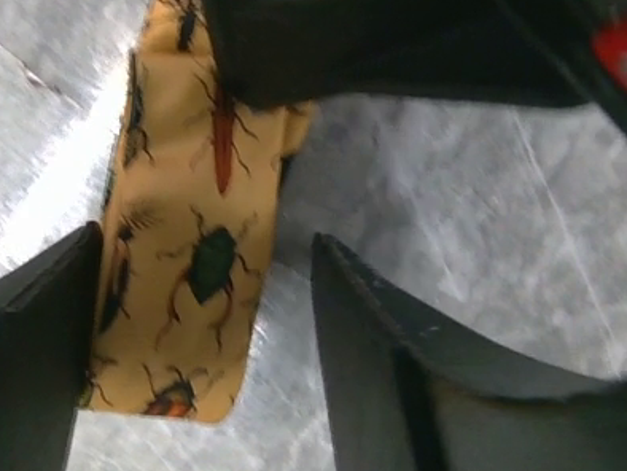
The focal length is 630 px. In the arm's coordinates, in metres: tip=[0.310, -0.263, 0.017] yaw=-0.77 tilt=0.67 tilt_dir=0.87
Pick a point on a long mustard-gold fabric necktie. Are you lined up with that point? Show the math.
Long mustard-gold fabric necktie: pixel (191, 194)
Spot straight below the gripper: (205, 245)
Error right in the image ≈ 0.000 m
Error up in the image ≈ 0.016 m
Image right, in the arm's axes = (cos(yaw), sin(yaw)) = (cos(-0.77), sin(-0.77)) = (0.718, -0.696)
Image up, in the arm's axes = (-sin(yaw), cos(yaw)) = (0.696, 0.718)
Move = error right × image right + error up × image up = 0.000 × (0.718, -0.696) + 0.016 × (0.696, 0.718) = (0.011, 0.011) m
Target = tip + move = (0.310, -0.263) + (0.011, 0.011) = (0.321, -0.252) m
Distance to move = √(0.011² + 0.011²) = 0.016 m
Lined up (within 0.02 m)? 0.016 < 0.02, so yes
